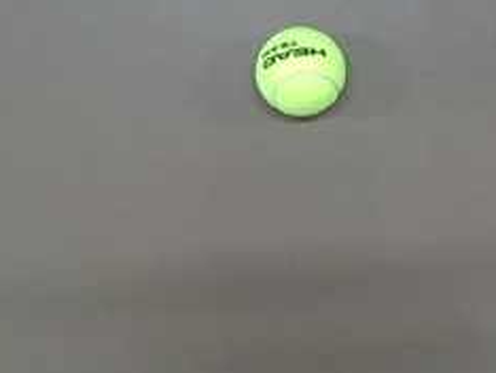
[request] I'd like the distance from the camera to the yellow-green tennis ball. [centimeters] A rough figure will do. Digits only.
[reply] 59
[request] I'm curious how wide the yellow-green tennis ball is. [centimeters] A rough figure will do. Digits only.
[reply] 6
